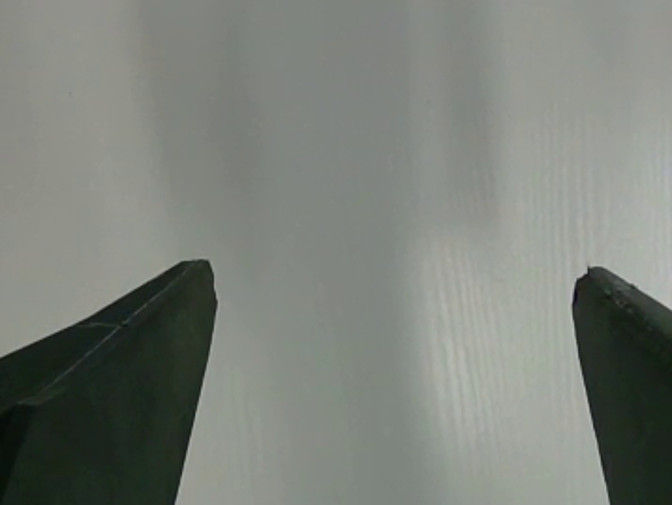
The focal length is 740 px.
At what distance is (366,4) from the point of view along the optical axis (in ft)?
0.961

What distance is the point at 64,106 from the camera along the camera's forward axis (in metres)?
0.309

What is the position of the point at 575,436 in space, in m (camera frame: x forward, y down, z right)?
(0.321, 0.080, 0.105)

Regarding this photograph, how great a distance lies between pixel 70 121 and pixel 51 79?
19 millimetres

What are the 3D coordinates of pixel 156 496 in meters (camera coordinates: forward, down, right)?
(0.122, 0.039, -0.028)

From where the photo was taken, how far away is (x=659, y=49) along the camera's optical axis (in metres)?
0.288

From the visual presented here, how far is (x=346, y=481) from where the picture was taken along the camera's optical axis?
0.332m

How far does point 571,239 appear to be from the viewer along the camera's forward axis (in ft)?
1.001

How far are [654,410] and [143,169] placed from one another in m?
0.251

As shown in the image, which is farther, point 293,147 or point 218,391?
point 218,391

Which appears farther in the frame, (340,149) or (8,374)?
(340,149)

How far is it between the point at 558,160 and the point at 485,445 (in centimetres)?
12.8

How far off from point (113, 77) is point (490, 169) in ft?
0.530

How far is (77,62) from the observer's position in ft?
1.002

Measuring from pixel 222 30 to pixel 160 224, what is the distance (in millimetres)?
85

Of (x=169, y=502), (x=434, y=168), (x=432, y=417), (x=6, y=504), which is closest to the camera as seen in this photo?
(x=6, y=504)

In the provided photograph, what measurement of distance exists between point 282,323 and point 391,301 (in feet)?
0.156

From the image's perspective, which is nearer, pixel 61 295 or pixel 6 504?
pixel 6 504

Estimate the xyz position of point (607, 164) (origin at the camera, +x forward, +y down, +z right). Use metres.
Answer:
(0.298, -0.037, 0.114)

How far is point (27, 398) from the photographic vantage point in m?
0.085

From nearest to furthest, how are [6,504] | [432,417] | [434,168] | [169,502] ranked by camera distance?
1. [6,504]
2. [169,502]
3. [434,168]
4. [432,417]

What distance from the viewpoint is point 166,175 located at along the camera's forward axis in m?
0.312

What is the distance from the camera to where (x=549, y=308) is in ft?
1.021
